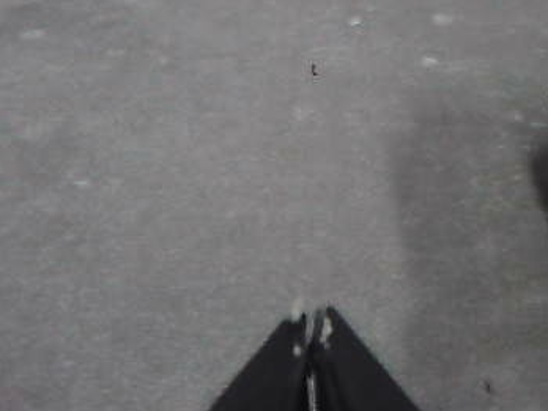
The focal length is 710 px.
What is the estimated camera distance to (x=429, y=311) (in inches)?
11.19

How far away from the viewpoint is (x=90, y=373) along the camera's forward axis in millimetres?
272

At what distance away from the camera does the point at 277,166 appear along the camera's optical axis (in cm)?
37.2

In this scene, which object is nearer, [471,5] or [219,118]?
[219,118]

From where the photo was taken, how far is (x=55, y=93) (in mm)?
450

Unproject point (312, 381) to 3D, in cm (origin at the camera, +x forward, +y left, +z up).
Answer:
(19.7, -1.1, -4.8)

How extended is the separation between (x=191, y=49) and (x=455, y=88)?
184 millimetres

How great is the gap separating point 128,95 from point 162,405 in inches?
9.33

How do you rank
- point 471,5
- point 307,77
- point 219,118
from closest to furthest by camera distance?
1. point 219,118
2. point 307,77
3. point 471,5

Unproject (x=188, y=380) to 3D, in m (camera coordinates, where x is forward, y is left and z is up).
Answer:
(0.266, 0.031, -0.063)

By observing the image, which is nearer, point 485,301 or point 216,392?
point 216,392

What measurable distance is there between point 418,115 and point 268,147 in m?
0.09

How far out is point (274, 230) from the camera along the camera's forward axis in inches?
13.03

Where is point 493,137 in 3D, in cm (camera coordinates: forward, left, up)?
(38.0, -11.9, 3.7)

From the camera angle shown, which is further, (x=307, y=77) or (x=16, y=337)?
(x=307, y=77)

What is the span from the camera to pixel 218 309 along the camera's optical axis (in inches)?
11.56

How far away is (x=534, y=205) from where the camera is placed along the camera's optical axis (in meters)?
0.33

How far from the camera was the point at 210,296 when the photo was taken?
0.984 ft

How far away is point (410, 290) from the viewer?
0.29 m

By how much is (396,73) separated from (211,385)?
256 millimetres

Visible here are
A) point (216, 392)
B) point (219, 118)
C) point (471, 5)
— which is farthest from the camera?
point (471, 5)

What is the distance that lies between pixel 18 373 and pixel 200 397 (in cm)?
7.0

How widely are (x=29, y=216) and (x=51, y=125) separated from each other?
8.6 centimetres
